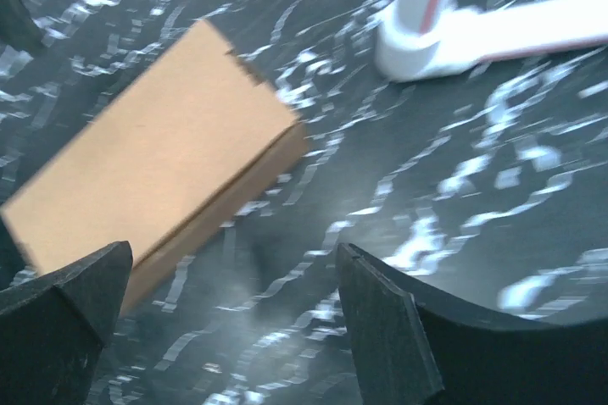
Q: Seen through the back of a slide of this image, which side holds the box at pixel column 190, row 144, left or right?
A: Right
Q: Which way should the gripper drift, left or right, to bump into the box at pixel column 190, row 144?
A: Left
